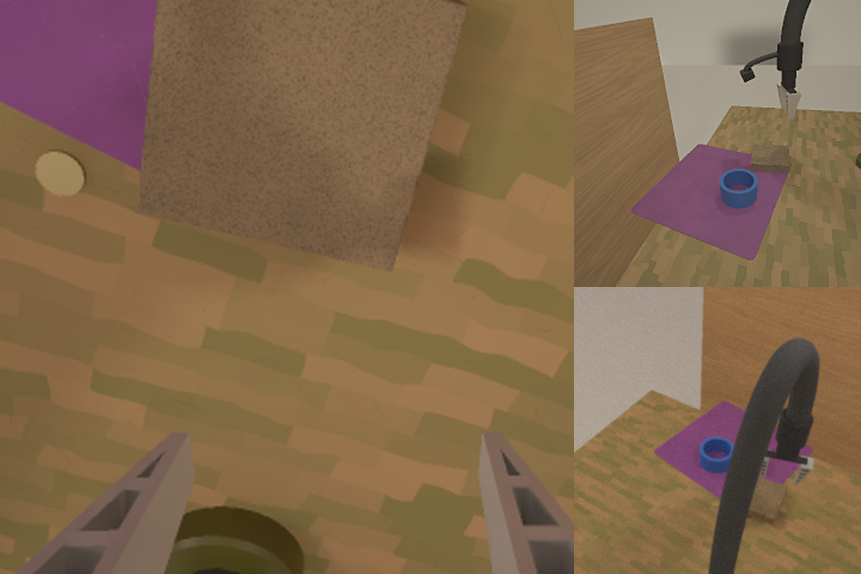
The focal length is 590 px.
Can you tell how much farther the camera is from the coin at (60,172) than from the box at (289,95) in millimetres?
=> About 64 millimeters.
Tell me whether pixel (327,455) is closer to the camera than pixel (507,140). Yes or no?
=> No.
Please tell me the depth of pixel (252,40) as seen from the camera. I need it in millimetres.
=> About 210 millimeters.
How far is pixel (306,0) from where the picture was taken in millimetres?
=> About 199 millimeters.
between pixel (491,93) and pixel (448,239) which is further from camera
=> Pixel (448,239).
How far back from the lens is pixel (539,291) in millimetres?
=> About 268 millimeters.
